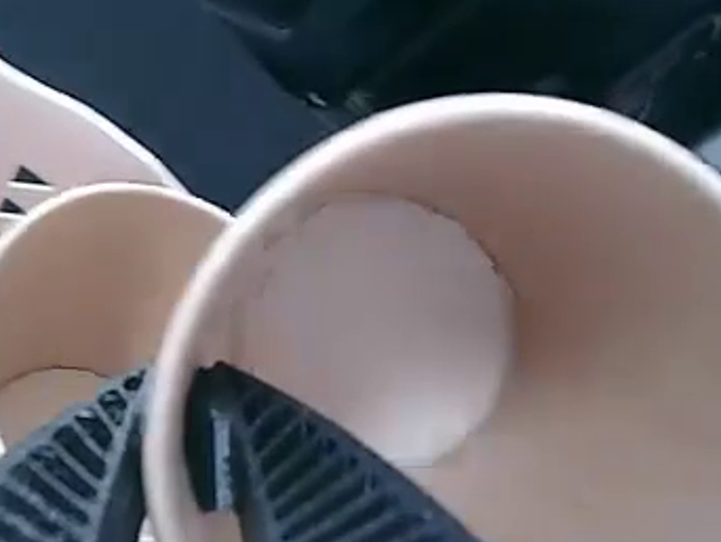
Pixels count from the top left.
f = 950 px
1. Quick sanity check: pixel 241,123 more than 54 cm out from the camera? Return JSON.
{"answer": false}
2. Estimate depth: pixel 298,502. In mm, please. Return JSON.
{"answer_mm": 103}
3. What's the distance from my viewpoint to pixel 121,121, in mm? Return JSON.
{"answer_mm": 372}
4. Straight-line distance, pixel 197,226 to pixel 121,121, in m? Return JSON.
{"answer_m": 0.156}
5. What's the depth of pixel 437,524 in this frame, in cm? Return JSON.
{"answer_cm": 10.0}
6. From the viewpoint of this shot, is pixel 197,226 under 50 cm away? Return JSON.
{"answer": true}
